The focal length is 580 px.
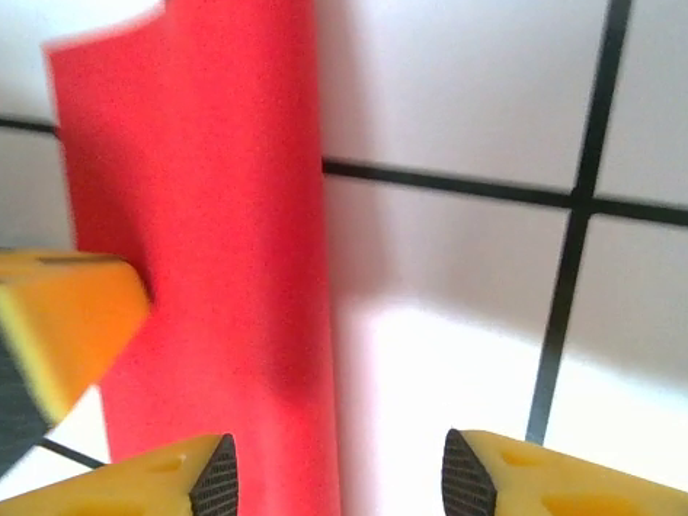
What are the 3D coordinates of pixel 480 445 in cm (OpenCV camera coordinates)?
(1.9, 2.7, 8.3)

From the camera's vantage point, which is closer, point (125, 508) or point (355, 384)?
point (125, 508)

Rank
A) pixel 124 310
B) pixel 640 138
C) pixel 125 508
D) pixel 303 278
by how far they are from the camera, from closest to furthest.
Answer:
1. pixel 125 508
2. pixel 640 138
3. pixel 303 278
4. pixel 124 310

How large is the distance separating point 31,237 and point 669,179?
0.546 ft

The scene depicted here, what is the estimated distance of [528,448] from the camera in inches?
3.23

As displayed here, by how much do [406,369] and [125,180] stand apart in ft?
0.290

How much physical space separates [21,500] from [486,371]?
0.089 m

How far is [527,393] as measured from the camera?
0.121m

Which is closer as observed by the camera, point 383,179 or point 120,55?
point 383,179

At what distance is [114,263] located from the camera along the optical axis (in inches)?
5.91

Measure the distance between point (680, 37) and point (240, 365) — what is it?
111 mm

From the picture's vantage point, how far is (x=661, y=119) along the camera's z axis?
103mm

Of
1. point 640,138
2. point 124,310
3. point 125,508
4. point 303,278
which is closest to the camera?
point 125,508

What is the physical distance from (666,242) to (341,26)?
0.254 feet

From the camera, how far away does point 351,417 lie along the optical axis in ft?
0.455

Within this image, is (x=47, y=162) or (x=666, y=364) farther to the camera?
(x=47, y=162)

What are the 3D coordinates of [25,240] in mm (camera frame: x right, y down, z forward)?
(-97, -5, 171)

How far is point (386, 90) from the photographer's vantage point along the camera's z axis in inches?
4.75

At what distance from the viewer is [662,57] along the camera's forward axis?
10.1 cm

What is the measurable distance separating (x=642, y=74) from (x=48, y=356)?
0.132m

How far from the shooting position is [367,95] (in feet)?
0.402

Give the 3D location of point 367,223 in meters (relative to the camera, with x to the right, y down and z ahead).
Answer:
(0.005, -0.008, 0.128)

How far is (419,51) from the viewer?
11.7 centimetres
